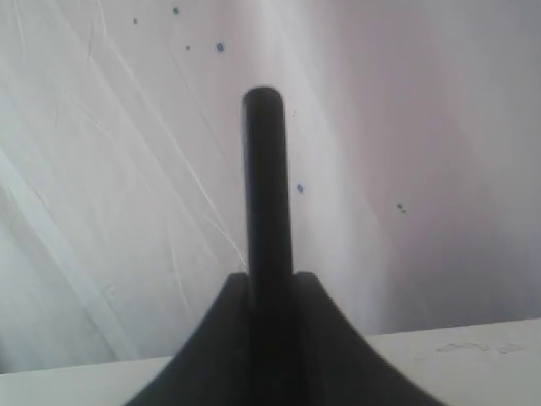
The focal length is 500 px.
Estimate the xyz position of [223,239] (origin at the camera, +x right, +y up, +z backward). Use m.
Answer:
(-0.065, -0.050, -0.688)

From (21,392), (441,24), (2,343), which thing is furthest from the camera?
(2,343)

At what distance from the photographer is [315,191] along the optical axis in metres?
0.587

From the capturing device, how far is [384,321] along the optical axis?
2.047ft

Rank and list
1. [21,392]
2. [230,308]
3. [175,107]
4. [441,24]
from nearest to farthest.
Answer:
[230,308], [441,24], [175,107], [21,392]

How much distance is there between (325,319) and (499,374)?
0.369 meters

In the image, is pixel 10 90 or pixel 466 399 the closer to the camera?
pixel 466 399

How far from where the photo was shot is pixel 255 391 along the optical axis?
10.0cm

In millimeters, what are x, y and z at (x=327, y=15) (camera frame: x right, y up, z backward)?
(57, 184, -487)

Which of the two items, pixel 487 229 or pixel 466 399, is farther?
pixel 487 229

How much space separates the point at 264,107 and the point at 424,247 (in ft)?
1.595

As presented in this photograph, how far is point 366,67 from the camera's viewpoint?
0.494 metres

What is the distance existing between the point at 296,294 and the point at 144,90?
57.8 centimetres

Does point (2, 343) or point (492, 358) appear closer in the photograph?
point (492, 358)

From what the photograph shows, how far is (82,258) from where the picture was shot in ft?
2.771

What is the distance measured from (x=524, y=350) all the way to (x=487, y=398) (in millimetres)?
55

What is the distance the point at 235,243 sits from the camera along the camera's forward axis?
0.683 metres

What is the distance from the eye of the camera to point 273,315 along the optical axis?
0.330 ft

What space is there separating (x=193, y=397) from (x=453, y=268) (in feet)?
1.719

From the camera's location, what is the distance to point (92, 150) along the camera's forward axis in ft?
2.375

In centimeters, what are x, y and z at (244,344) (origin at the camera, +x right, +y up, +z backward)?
(-0.5, -2.6, -9.5)

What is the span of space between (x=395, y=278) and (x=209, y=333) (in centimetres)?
52.5

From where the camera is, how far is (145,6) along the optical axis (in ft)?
1.892
